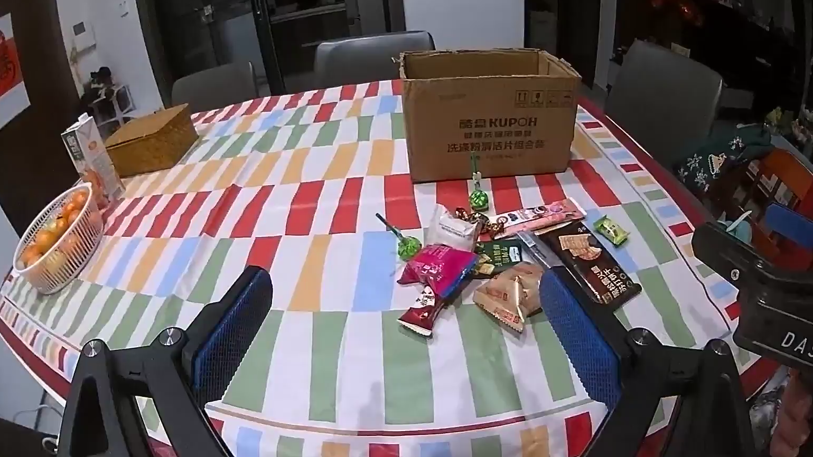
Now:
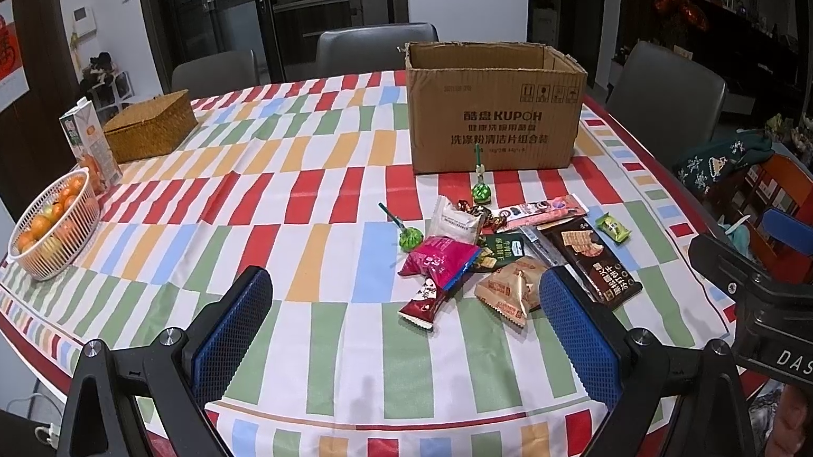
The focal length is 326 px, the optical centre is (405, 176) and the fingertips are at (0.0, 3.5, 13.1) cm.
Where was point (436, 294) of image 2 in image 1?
[434, 301]
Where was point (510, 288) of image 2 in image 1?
[507, 294]
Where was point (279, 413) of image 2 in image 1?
[283, 420]
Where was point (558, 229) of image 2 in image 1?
[556, 234]
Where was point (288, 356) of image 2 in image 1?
[290, 365]
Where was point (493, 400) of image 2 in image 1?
[493, 404]
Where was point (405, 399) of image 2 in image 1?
[406, 405]
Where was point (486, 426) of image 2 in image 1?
[485, 430]
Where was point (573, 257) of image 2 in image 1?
[571, 261]
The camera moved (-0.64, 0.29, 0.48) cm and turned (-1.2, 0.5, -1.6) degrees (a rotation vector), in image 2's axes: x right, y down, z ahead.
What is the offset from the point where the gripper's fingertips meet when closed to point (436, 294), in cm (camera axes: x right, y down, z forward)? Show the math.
Match in image 1: (434, 301)
Lens distortion: small
Without the rotation = (434, 301) rotated by (1.2, -0.5, 1.6) degrees = (428, 294)
Shift in x = 428 - 436 = -8 px, too small to triangulate
Depth by eye ≈ 27.1 cm
Right of the camera ≈ 2.7 cm
Down from the camera ≈ 10.3 cm
From the fingertips = (right, down, depth) - fingertips = (2.7, 10.3, 27.1) - (0.0, 3.5, 13.1) = (2.7, 6.8, 14.0) cm
If I closed now, would that point be between the fingertips? no
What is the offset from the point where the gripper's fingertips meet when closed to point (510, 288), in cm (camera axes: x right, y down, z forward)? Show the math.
Match in image 1: (507, 294)
Lens distortion: small
Without the rotation = (507, 294) rotated by (1.2, -0.5, 1.6) degrees = (500, 289)
Shift in x = 500 - 510 = -10 px
Pixels from centre = 500 - 405 = 95 px
Depth = (focal length · move right - pixels from centre · move ahead) / shift = (326 · (-0.64) - 95 · 0.48) / (-10) = (-208.64 - 45.6) / (-10) = -254.24 / (-10) = 25.4 cm
Right of the camera ≈ 8.9 cm
Down from the camera ≈ 9.5 cm
From the fingertips = (right, down, depth) - fingertips = (8.9, 9.5, 25.4) - (0.0, 3.5, 13.1) = (8.9, 6.0, 12.3) cm
If I closed now, would that point be between the fingertips? no
